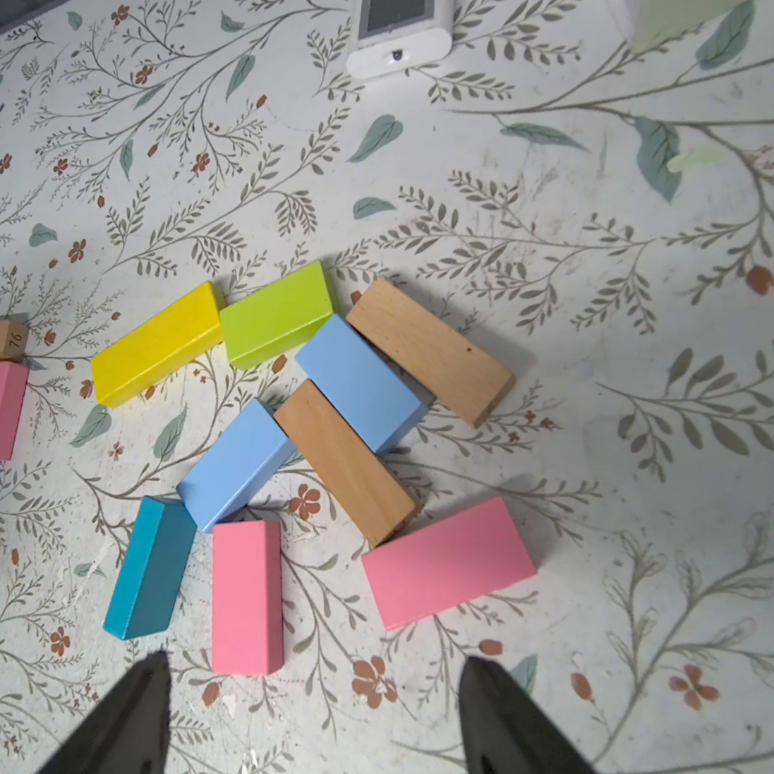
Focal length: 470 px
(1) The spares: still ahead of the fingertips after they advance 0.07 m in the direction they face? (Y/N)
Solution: Y
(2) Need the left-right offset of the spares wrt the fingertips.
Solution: Roughly 0.010 m right.
